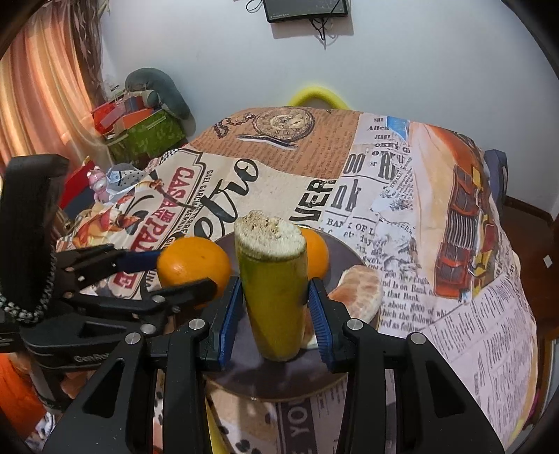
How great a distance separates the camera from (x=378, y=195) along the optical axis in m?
0.267

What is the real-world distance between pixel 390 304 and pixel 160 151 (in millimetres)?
1523

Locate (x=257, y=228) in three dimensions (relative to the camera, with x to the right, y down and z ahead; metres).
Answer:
(-0.007, -0.001, 0.101)

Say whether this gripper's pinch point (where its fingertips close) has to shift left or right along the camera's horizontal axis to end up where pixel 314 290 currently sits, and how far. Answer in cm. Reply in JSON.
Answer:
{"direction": "right", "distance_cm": 1.9}

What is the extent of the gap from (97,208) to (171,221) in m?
0.203

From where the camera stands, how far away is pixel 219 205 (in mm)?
310

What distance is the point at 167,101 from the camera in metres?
1.127

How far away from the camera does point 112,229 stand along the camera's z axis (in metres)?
0.285

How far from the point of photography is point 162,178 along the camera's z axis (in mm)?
354

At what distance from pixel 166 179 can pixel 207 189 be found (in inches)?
3.52

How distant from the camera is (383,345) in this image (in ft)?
0.207

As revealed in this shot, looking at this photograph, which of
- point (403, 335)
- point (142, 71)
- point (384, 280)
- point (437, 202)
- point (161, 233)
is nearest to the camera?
point (403, 335)

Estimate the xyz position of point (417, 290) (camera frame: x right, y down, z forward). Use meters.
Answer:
(0.144, 0.059, 0.176)

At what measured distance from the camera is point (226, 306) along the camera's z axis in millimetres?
88

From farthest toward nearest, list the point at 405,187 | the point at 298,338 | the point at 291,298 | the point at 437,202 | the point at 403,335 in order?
the point at 405,187
the point at 437,202
the point at 403,335
the point at 298,338
the point at 291,298

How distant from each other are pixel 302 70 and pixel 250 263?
1177mm

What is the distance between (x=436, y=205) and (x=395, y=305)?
0.499 feet

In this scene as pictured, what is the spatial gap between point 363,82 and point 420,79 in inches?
12.15

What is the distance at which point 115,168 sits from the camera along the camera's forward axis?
0.543 meters

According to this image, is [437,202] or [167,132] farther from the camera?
[167,132]

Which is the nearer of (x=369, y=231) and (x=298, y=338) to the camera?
(x=298, y=338)

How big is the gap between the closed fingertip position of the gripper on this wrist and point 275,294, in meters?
0.031

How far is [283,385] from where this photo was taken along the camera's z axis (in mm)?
133

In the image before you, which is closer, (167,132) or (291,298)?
(291,298)

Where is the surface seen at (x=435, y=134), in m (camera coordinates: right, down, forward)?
(0.309, -0.186, 0.296)

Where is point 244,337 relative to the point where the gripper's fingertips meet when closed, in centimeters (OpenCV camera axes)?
(-2.7, 5.8, 4.6)

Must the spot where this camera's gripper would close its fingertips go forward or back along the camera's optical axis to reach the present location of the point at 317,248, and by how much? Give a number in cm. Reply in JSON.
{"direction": "forward", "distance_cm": 5.6}
